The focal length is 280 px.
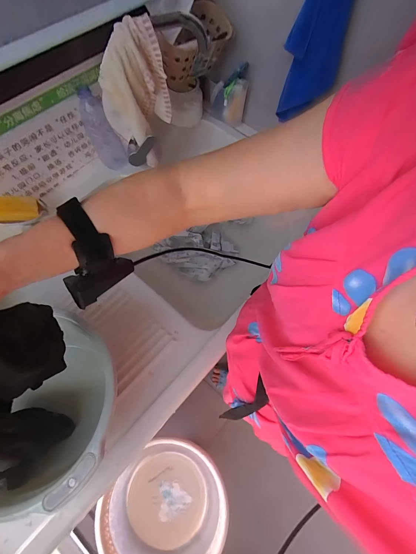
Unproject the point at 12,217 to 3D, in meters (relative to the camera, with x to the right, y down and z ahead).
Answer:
(-0.434, -0.132, 0.612)

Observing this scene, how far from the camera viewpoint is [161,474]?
929 millimetres

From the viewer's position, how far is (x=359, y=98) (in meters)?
0.175

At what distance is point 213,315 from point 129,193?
52.1 cm

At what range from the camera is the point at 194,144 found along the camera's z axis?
892mm

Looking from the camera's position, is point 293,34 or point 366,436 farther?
point 293,34

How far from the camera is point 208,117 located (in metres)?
0.874

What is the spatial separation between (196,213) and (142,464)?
968 mm

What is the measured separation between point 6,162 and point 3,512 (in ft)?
2.156

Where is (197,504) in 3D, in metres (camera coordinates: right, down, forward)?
(-0.033, 0.737, 0.895)

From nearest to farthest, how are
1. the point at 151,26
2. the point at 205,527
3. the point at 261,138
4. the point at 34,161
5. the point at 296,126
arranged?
the point at 296,126 < the point at 261,138 < the point at 151,26 < the point at 34,161 < the point at 205,527

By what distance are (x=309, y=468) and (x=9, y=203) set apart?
0.744 metres

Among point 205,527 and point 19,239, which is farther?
point 205,527

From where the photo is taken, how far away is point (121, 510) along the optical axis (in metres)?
0.859

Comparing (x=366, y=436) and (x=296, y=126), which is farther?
(x=296, y=126)

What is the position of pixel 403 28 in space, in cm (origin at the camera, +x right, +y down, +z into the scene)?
(44.1, -56.0, 62.3)

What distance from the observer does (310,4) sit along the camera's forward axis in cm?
46.2

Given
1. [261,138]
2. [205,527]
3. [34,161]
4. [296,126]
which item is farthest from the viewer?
[205,527]

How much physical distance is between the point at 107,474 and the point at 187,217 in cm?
47.7

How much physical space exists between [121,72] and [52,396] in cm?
66.4

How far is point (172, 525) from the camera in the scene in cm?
87.2

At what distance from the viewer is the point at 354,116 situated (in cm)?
17.9

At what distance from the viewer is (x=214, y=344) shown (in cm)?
59.4
